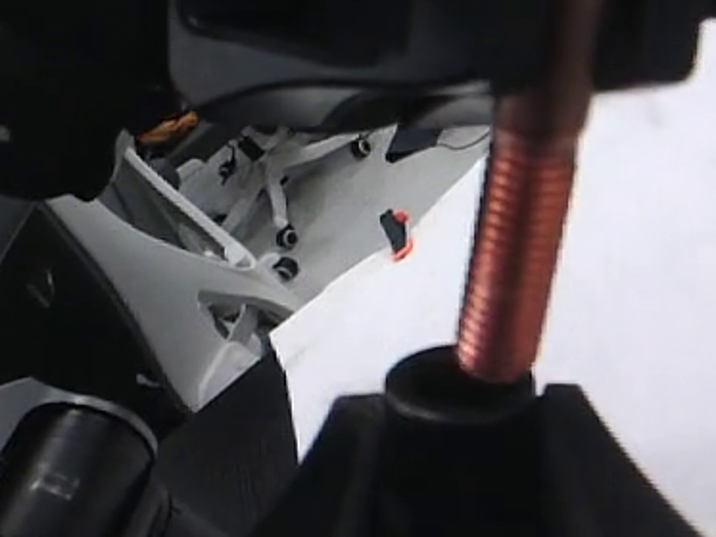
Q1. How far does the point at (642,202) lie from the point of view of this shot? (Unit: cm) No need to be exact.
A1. 54 cm or so.

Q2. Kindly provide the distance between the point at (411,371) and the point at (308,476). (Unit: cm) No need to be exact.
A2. Close to 2 cm.

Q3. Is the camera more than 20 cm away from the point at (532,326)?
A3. no

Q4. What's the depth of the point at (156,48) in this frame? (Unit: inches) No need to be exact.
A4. Its depth is about 6 in.

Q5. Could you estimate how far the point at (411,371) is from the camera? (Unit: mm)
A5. Looks like 109 mm.

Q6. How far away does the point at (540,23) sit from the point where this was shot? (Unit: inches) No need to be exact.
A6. Its depth is about 3 in.

